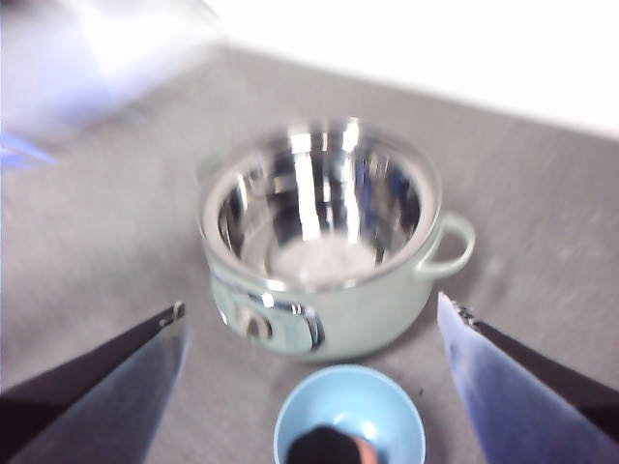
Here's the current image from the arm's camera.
To reach the bowl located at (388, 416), how far do I go left or right, up or down, forward or back? Reply in plain English.
For the jaws to reach the bowl, they need to travel 2.5 inches to the right, 8.6 inches down and 7.3 inches forward.
